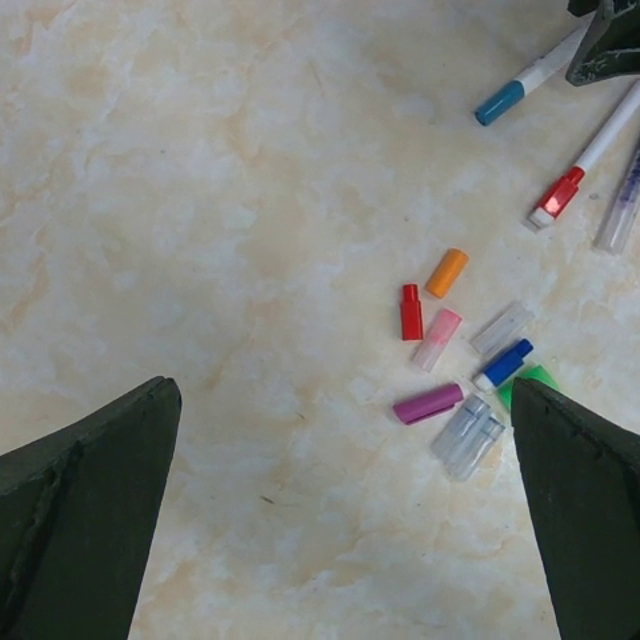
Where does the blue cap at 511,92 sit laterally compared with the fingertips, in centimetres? Right 10.1 cm
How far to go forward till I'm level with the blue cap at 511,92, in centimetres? 24.7 cm
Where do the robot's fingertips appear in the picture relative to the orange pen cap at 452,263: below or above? Below
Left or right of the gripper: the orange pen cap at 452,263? Right
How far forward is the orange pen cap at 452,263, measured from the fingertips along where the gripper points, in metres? 0.168 m
